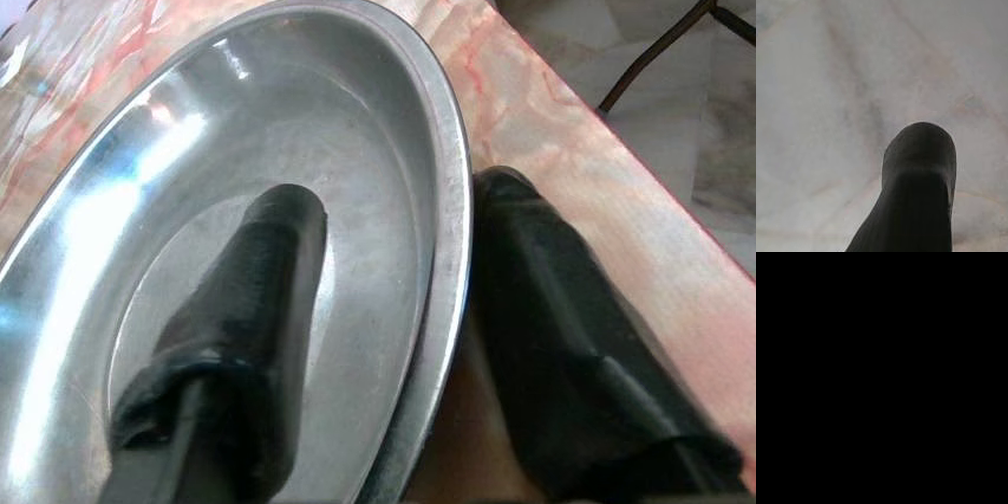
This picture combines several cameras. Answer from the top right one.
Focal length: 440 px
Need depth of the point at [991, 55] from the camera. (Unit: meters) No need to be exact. 0.62 meters.
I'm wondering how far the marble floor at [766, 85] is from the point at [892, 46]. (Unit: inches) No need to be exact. 8 inches.
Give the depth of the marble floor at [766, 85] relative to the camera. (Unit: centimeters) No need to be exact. 72 centimeters.
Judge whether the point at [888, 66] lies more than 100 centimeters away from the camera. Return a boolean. False
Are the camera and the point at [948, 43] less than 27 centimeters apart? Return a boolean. False
